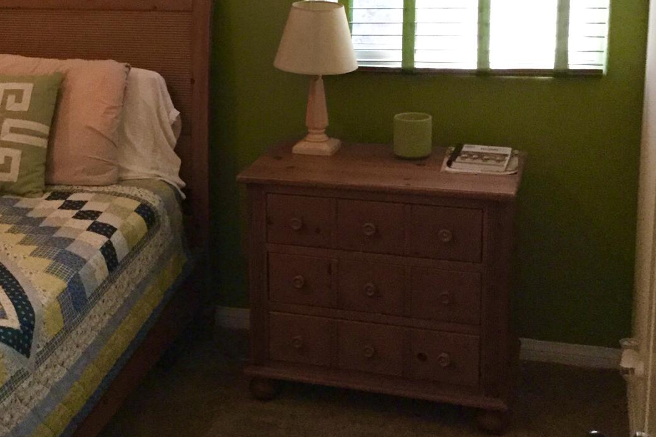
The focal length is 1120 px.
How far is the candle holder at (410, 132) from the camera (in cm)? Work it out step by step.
Edge pixels: (412, 112), (412, 159)
Real size ~ 14.1 cm
Size in the image = 159 - 112 = 47 px
Depth = focal length * real size / size in the image = 1120 * 14.1 / 47 = 336.0 cm
